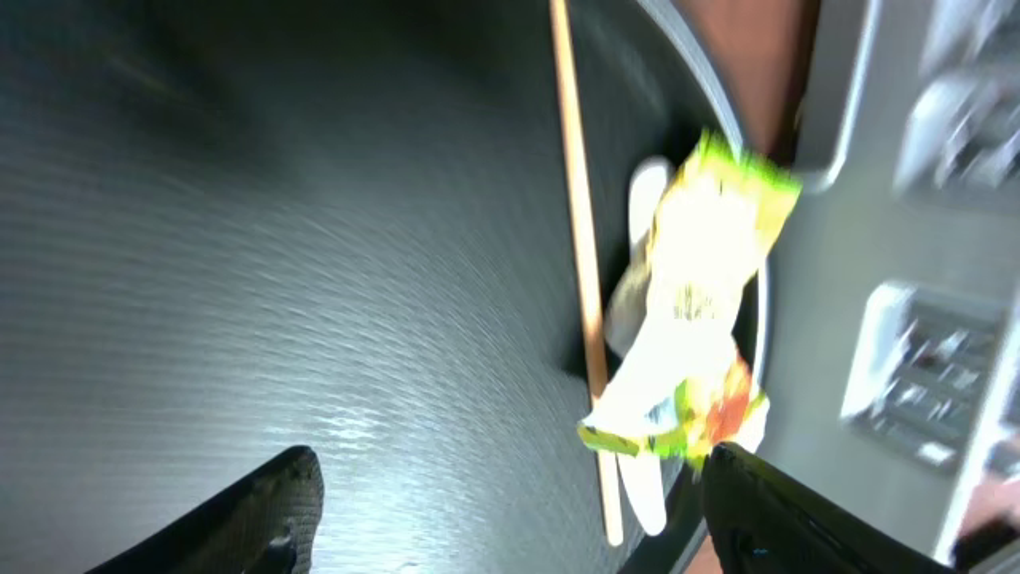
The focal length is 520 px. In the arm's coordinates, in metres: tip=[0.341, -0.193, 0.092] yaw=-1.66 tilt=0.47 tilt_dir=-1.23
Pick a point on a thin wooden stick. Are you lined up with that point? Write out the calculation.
Thin wooden stick: pixel (580, 273)
Going straight down, the gripper lands at: (392, 314)
Offset right in the picture ≈ 0.075 m
Offset up in the picture ≈ 0.009 m
Picture right, in the arm's axes = (cos(yaw), sin(yaw)) = (cos(-1.66), sin(-1.66)) = (-0.089, -0.996)
Picture up, in the arm's axes = (-sin(yaw), cos(yaw)) = (0.996, -0.089)
Move = offset right × picture right + offset up × picture up = 0.075 × (-0.089, -0.996) + 0.009 × (0.996, -0.089) = (0.002, -0.076) m
Target = tip + move = (0.341, -0.193) + (0.002, -0.076) = (0.343, -0.269) m
Distance to move = √(0.002² + (-0.076)²) = 0.076 m
Lined up (within 0.02 m)? 0.076 ≥ 0.02, so no
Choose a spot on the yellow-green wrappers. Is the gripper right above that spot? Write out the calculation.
Yellow-green wrappers: pixel (692, 303)
Going straight down, the gripper lands at: (392, 314)
Offset right in the picture ≈ 0.111 m
Offset up in the picture ≈ -0.001 m
Picture right, in the arm's axes = (cos(yaw), sin(yaw)) = (cos(-1.66), sin(-1.66)) = (-0.089, -0.996)
Picture up, in the arm's axes = (-sin(yaw), cos(yaw)) = (0.996, -0.089)
Move = offset right × picture right + offset up × picture up = 0.111 × (-0.089, -0.996) + (-0.001) × (0.996, -0.089) = (-0.011, -0.110) m
Target = tip + move = (0.341, -0.193) + (-0.011, -0.110) = (0.330, -0.303) m
Distance to move = √((-0.011)² + (-0.110)²) = 0.111 m
Lined up (within 0.02 m)? 0.111 ≥ 0.02, so no
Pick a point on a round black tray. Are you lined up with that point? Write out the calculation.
Round black tray: pixel (239, 239)
Going straight down, the gripper lands at: (392, 314)
Offset right in the picture ≈ -0.045 m
Offset up in the picture ≈ 0.029 m
Picture right, in the arm's axes = (cos(yaw), sin(yaw)) = (cos(-1.66), sin(-1.66)) = (-0.089, -0.996)
Picture up, in the arm's axes = (-sin(yaw), cos(yaw)) = (0.996, -0.089)
Move = offset right × picture right + offset up × picture up = -0.045 × (-0.089, -0.996) + 0.029 × (0.996, -0.089) = (0.033, 0.042) m
Target = tip + move = (0.341, -0.193) + (0.033, 0.042) = (0.374, -0.151) m
Distance to move = √(0.033² + 0.042²) = 0.053 m
Lined up (within 0.02 m)? 0.053 ≥ 0.02, so no
